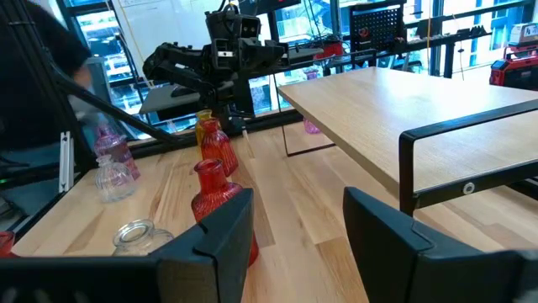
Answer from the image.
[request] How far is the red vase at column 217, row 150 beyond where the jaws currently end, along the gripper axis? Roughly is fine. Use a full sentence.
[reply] For the fingertips to be even with the red vase at column 217, row 150, the arm must advance 39 cm.
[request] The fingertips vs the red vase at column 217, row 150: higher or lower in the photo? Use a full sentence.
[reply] In the photo, the fingertips appear lower than the red vase at column 217, row 150.
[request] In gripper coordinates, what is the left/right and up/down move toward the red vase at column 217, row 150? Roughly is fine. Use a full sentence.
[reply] In the gripper's own frame, pointing the fingers straight at the red vase at column 217, row 150 calls for a shift of 12 cm left and 12 cm down.
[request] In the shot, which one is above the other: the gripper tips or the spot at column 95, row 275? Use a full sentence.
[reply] The gripper tips appear above the spot at column 95, row 275 in the shot.
